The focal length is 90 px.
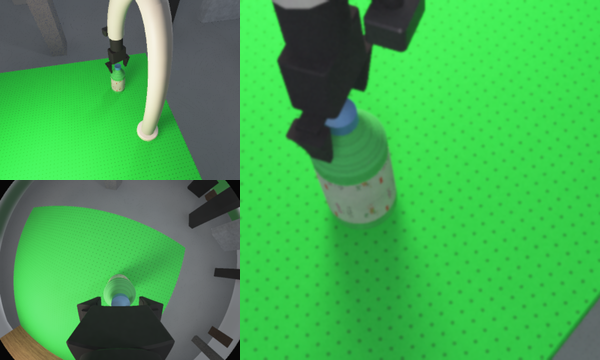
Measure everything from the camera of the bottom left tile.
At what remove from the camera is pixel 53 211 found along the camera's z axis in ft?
0.87

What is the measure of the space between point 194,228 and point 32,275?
192.5 centimetres

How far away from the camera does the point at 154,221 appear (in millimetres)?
901

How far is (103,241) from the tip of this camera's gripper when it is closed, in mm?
213

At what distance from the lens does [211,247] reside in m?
0.95

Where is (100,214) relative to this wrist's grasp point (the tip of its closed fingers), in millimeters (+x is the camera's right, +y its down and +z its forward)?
(-73, -267, 132)

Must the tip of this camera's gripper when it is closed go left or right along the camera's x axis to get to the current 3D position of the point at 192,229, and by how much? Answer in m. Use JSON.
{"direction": "right", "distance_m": 1.167}

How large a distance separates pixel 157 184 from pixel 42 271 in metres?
1.92

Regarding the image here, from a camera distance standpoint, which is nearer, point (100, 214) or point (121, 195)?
point (100, 214)

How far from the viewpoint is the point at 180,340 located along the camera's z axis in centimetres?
100.9

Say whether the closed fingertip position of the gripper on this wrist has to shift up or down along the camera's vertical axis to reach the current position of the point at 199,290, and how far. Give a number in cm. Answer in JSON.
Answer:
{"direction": "down", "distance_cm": 28.0}

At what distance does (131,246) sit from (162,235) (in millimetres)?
136

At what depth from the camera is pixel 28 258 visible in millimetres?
271

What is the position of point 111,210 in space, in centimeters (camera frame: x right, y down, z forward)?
(-11.2, -72.8, 88.1)

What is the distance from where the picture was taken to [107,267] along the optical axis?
286 mm

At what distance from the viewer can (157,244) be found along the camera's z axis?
0.29 meters

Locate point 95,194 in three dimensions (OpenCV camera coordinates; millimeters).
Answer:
(-343, -1069, 860)

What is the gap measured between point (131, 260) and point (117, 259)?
49mm

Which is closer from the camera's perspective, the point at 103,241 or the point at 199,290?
the point at 103,241

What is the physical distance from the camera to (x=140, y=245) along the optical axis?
28.6 cm

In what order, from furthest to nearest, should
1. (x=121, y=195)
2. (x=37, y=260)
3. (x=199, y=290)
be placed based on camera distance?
(x=199, y=290) → (x=121, y=195) → (x=37, y=260)

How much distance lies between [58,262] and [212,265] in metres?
2.11

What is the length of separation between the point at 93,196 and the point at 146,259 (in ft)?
4.04

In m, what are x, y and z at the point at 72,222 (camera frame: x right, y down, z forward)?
(-0.194, -0.192, 0.274)

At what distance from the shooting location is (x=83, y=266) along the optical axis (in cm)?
28.3

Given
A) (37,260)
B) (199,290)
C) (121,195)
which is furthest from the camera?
(199,290)
